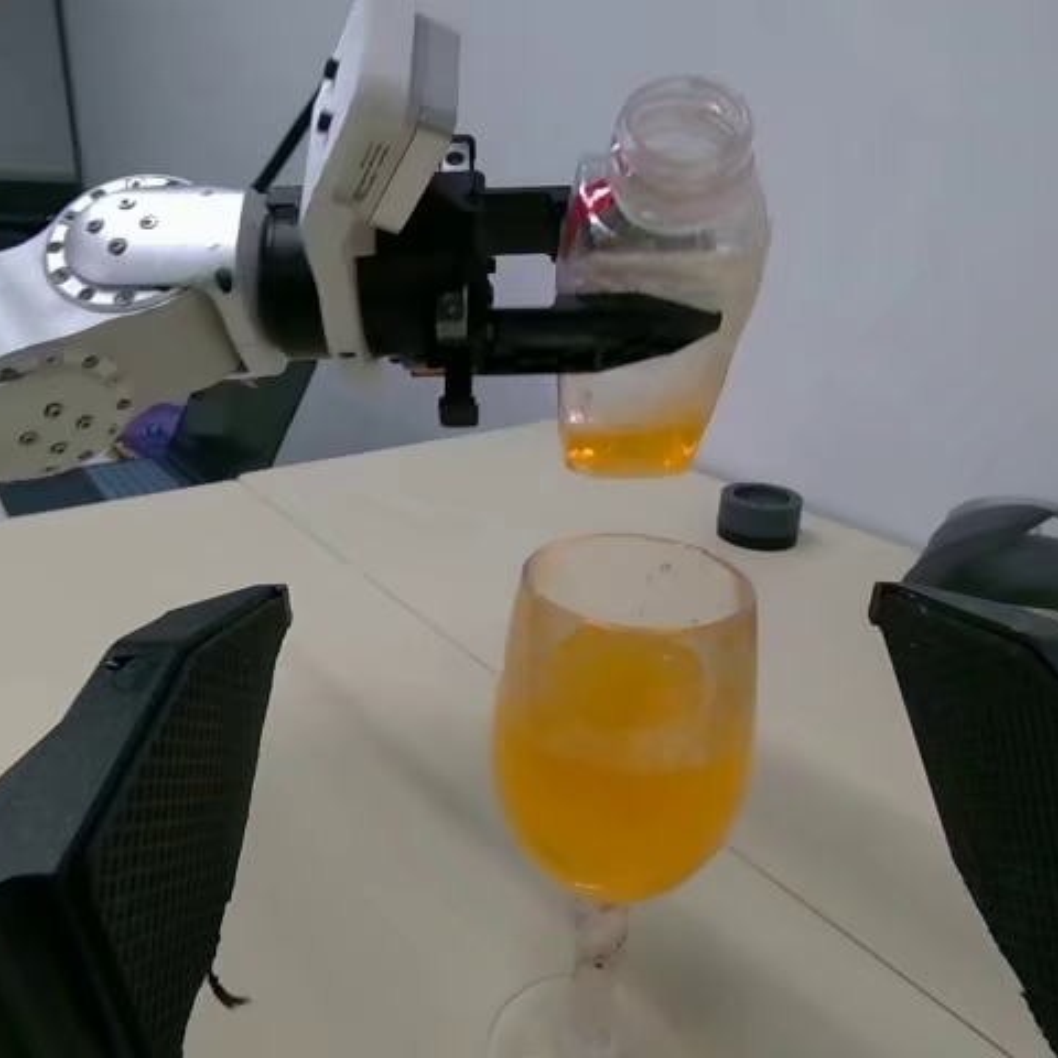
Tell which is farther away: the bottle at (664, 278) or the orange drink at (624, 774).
It's the bottle.
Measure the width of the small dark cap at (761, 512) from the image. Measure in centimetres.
The small dark cap at (761, 512): about 6.2 centimetres.
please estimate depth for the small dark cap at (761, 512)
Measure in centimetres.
The small dark cap at (761, 512) sits about 66.8 centimetres away.
